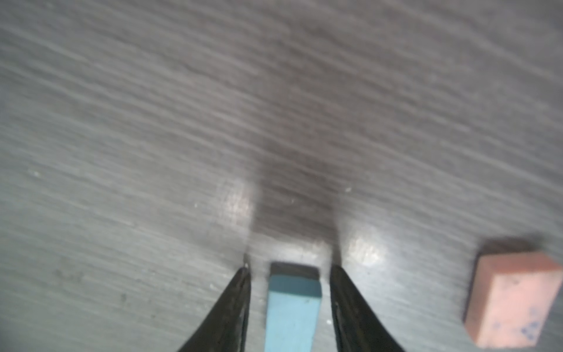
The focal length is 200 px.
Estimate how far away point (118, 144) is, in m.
0.078
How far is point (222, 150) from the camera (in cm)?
7.6
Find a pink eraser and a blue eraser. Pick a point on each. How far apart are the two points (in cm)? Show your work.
Pink eraser: pixel (517, 282), depth ≈ 7.8 cm
Blue eraser: pixel (294, 292), depth ≈ 8.9 cm
Offset across the image ≈ 8.9 cm
Depth offset = 8.9 − 7.8 = 1.1 cm
Straight-line distance = √(offset across the image² + depth offset²) = √(8.9² + 1.1²) = 9.0 cm
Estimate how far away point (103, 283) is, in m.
0.107
